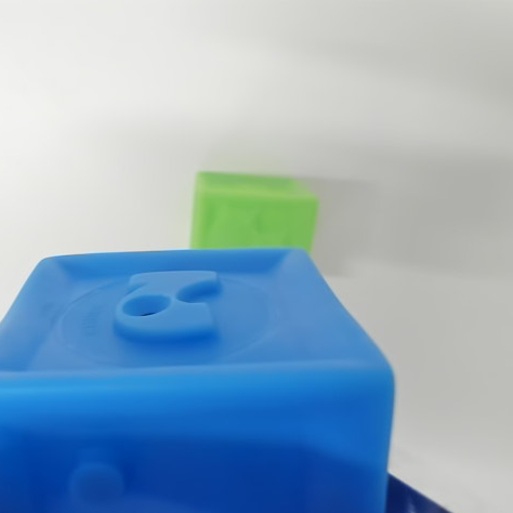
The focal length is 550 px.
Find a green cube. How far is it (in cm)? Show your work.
Pixel: (239, 210)
Edges: (194, 209), (315, 216)
Size in the image = √((315 - 194)² + (216 - 209)²) = 121 px
True size ≈ 5.5 cm
Distance = focal length · true size / size in the image = 550 · 5.5 / 121 = 25.0 cm
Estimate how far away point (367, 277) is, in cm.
31.1
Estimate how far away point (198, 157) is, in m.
0.292
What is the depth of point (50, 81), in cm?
28.2
